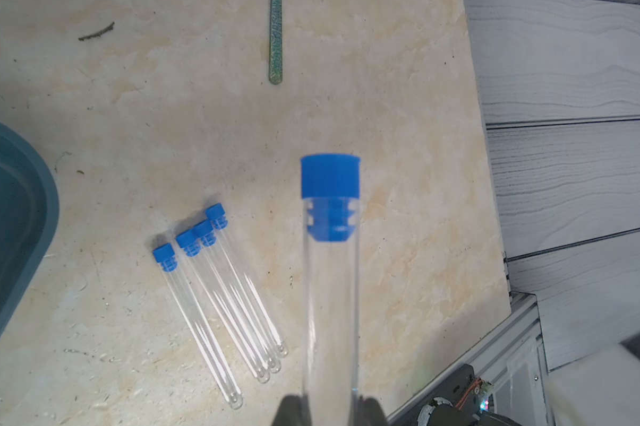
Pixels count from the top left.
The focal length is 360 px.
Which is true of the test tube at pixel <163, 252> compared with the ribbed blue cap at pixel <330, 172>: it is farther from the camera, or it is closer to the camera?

Farther

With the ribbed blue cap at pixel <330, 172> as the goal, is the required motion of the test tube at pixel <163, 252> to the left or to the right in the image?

Right

